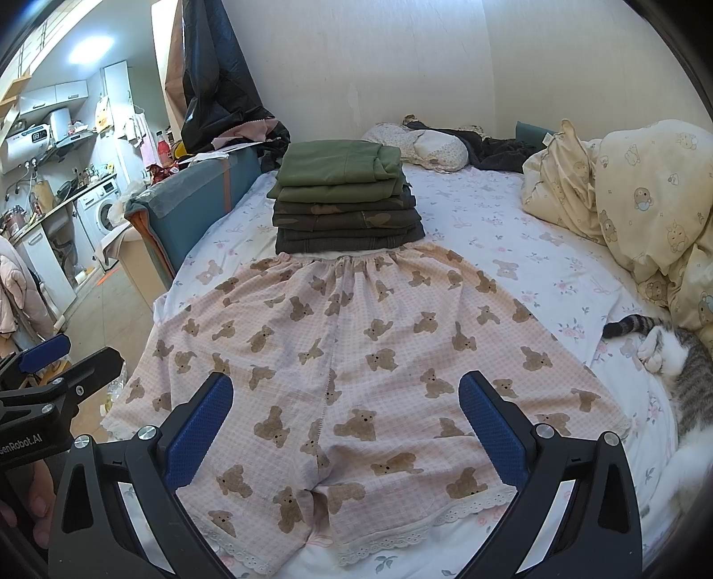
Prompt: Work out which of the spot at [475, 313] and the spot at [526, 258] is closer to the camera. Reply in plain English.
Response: Pretty sure it's the spot at [475, 313].

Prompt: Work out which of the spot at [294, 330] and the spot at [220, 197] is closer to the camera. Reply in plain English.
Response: Pretty sure it's the spot at [294, 330].

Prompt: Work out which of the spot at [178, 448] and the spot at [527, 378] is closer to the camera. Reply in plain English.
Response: Pretty sure it's the spot at [178, 448].

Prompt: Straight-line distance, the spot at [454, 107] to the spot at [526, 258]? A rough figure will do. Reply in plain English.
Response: Estimated: 1390 mm.

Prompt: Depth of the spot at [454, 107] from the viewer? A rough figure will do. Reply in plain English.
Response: The depth is 1285 mm.

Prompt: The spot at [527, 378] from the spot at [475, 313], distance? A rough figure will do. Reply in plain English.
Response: Straight line: 129 mm.

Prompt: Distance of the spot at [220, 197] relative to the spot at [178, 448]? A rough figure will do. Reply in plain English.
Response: 890 mm or so.

